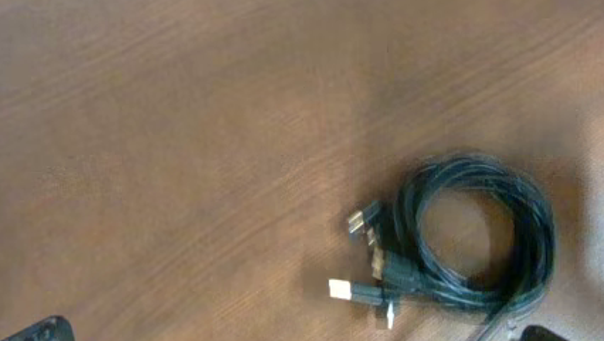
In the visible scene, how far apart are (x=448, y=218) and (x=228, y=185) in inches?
6.11

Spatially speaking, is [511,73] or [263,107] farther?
[511,73]

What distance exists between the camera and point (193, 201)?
12.22 inches

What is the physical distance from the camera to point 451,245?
31.5cm

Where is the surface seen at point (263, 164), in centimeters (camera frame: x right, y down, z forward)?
(-2.7, -0.4, 32.5)

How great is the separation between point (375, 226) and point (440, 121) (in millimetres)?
101

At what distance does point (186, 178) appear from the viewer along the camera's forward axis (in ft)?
1.04

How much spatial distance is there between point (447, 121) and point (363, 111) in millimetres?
65

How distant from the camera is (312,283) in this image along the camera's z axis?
0.972ft

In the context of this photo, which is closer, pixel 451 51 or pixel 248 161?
pixel 248 161

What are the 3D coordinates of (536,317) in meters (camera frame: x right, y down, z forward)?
(0.157, 0.098, 0.302)

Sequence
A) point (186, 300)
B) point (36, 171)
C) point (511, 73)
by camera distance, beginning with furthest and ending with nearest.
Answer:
point (511, 73) > point (36, 171) > point (186, 300)

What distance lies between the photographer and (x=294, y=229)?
309mm

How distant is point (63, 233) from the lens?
294 mm

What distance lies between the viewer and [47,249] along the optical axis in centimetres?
29.0

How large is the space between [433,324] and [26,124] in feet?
1.01

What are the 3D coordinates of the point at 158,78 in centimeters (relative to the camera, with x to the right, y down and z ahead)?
(-10.7, -6.8, 34.4)

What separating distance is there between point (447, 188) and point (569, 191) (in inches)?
3.75

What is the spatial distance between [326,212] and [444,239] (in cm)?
8.4

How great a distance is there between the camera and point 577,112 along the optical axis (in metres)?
0.37

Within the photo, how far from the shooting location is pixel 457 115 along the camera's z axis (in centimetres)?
35.5

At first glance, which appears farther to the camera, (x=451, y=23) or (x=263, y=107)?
(x=451, y=23)

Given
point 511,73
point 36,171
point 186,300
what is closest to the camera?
point 186,300
